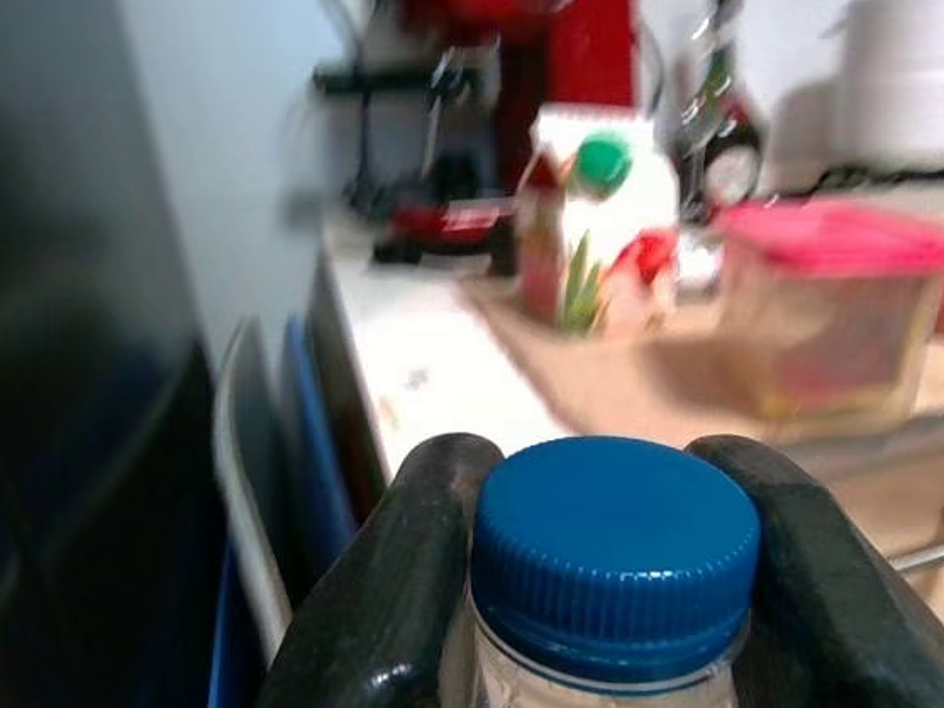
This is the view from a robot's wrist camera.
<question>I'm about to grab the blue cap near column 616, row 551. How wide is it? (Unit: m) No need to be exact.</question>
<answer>0.03</answer>
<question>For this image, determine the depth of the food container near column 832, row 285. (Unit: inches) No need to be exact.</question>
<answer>9</answer>
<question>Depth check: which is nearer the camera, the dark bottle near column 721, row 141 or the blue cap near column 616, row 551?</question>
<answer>blue cap</answer>
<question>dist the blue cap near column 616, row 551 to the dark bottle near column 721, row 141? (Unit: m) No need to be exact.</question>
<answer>0.74</answer>
